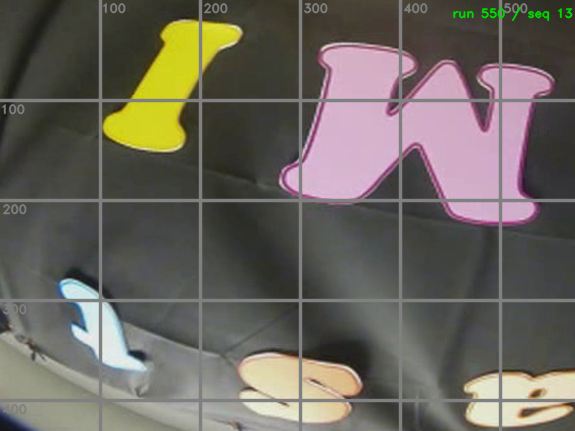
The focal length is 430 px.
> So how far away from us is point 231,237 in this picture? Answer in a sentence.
The camera's distance to point 231,237 comes out to 719 millimeters.
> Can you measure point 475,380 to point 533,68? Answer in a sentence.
Point 475,380 and point 533,68 sit about 635 millimeters from each other.
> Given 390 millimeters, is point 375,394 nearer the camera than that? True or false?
false
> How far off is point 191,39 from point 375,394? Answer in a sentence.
The Euclidean distance from point 375,394 to point 191,39 measures 795 millimeters.
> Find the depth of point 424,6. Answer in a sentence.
The estimated depth of point 424,6 from the camera is 576 millimeters.
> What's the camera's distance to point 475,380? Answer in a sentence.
Seen from the camera, point 475,380 lies at a depth of 643 millimeters.
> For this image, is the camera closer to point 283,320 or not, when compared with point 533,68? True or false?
false
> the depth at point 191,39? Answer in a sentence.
The estimated depth of point 191,39 from the camera is 695 millimeters.
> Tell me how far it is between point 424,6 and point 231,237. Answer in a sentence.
The distance of point 424,6 from point 231,237 is about 553 millimeters.
